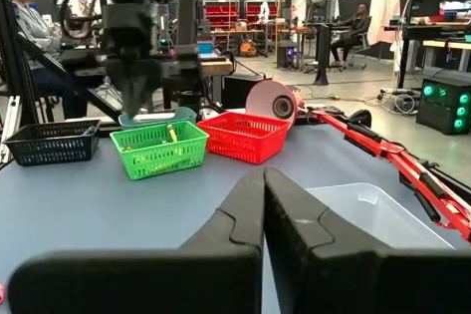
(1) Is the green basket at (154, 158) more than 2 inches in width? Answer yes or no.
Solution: Yes.
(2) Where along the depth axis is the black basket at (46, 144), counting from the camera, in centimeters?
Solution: 58.0 centimeters.
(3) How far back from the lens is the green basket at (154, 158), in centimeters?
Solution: 52.4 centimeters.
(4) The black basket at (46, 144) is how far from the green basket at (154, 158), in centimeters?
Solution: 21.6 centimeters.
